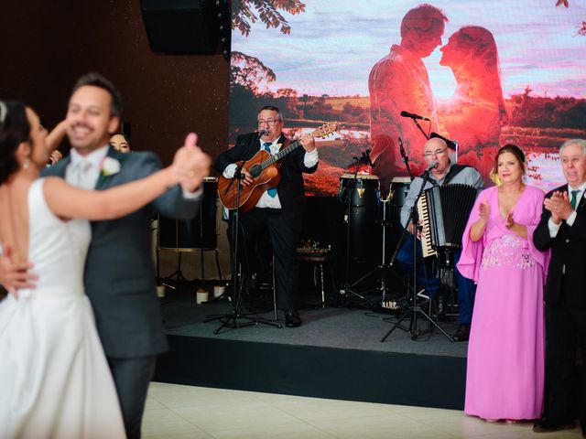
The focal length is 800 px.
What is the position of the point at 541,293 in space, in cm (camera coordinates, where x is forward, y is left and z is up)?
(476, -148, -44)

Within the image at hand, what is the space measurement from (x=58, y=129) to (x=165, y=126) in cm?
634

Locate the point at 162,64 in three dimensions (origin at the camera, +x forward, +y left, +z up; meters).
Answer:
(8.99, 1.47, 1.74)

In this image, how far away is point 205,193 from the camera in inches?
298

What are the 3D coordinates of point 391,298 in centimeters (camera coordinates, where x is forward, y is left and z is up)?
(732, -90, -72)

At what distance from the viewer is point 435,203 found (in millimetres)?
5723

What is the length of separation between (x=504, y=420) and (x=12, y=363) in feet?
10.9

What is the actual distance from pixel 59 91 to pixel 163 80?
114 centimetres

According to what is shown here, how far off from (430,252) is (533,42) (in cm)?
307

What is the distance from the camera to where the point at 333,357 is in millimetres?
5332

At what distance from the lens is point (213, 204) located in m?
7.61

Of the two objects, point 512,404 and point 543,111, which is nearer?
point 512,404

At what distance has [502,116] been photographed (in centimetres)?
786

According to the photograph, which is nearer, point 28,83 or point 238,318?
point 238,318

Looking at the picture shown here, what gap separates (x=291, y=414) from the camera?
4.90 meters

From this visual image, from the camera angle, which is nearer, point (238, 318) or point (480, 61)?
point (238, 318)

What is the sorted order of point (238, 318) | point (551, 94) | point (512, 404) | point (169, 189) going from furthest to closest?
point (551, 94) > point (238, 318) > point (512, 404) > point (169, 189)

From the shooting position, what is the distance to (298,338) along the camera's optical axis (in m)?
5.63

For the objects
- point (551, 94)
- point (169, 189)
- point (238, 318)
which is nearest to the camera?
point (169, 189)

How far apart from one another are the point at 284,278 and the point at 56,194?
13.4 ft

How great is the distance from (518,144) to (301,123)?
2216 millimetres

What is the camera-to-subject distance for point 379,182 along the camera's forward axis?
7.91 meters

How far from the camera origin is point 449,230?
5.70 meters
